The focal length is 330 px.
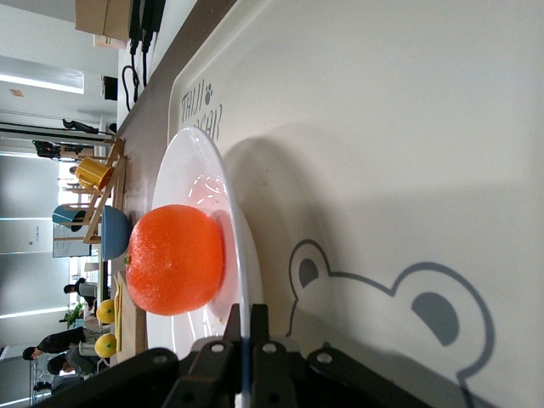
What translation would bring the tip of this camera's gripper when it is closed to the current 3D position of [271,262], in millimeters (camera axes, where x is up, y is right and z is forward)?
(25, 9, 36)

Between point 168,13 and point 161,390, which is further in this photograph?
point 168,13

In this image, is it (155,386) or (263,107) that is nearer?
(155,386)

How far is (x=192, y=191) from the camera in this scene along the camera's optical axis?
0.262 m

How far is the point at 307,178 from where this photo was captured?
17.2 cm

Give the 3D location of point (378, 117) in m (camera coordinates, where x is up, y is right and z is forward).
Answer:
(0.035, 0.042, 0.132)

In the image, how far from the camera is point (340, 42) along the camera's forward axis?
152 mm

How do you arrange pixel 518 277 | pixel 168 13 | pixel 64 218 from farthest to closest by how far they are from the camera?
1. pixel 64 218
2. pixel 168 13
3. pixel 518 277

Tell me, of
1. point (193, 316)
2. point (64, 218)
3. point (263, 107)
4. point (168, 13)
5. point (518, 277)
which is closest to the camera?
point (518, 277)

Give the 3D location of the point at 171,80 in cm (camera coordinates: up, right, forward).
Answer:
(17.0, -14.0, 44.5)

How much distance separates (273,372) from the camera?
0.330ft

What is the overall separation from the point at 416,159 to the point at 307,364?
0.080 m

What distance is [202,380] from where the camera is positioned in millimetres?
94

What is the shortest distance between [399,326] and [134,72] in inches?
31.68

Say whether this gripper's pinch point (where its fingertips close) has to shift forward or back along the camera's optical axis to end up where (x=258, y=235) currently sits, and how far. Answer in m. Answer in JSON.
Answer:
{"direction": "forward", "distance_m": 0.051}

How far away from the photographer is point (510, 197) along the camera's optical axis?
9.0 centimetres

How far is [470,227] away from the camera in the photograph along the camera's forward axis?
9.9 centimetres

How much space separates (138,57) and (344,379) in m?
0.806

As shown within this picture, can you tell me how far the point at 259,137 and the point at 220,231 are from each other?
0.070 metres

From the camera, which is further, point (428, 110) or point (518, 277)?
point (428, 110)

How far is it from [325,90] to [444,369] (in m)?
0.126

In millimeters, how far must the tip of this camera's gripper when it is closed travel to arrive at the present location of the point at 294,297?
28

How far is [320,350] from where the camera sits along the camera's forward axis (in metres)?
0.114

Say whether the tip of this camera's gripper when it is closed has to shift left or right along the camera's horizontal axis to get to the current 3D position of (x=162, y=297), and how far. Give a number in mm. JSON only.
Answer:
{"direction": "left", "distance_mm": 55}

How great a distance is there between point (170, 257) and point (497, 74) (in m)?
0.175

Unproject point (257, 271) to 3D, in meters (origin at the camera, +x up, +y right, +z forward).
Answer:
(-0.032, -0.008, 0.160)

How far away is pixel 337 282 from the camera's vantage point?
0.149 m
